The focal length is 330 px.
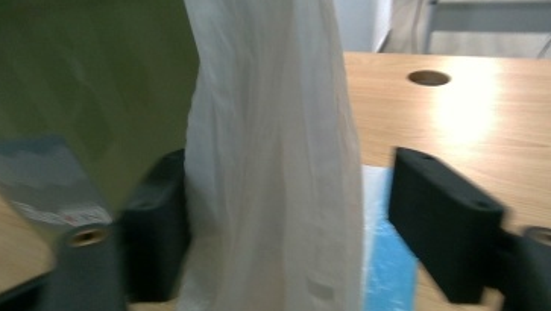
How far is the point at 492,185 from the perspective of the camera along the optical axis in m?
0.253

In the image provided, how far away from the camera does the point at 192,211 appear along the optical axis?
87 millimetres

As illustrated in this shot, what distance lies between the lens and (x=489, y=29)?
1577 millimetres

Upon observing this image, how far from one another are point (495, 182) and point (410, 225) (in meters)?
0.212

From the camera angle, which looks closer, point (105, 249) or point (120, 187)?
point (105, 249)

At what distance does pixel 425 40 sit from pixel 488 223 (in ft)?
6.175

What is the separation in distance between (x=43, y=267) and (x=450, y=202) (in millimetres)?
261

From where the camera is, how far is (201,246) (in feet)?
0.297

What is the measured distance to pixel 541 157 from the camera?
276 millimetres

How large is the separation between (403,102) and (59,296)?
1.233ft

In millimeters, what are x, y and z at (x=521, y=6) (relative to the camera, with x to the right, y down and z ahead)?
(1089, -660, 1480)

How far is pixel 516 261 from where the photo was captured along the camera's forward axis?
6.2cm

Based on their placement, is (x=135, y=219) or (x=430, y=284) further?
(x=430, y=284)

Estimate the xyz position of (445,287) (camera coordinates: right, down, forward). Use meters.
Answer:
(0.039, 0.030, 0.076)

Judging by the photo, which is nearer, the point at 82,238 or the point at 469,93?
the point at 82,238

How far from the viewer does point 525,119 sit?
32.4 centimetres

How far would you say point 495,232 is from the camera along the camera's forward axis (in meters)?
0.068
